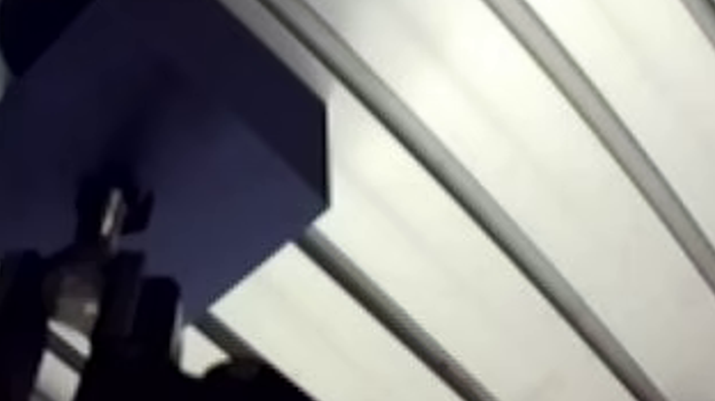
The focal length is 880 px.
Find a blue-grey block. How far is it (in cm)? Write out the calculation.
Pixel: (154, 97)
Opposite edges: (19, 78), (327, 203)
Apparent size = sqrt((327 - 19)^2 + (203 - 78)^2) = 332 px
True size ≈ 7.9 cm
Distance from the camera = focal length * true size / apparent size = 880 * 7.9 / 332 = 20.9 cm
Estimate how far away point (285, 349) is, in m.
0.314
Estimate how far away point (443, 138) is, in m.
0.273
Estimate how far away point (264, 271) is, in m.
0.300
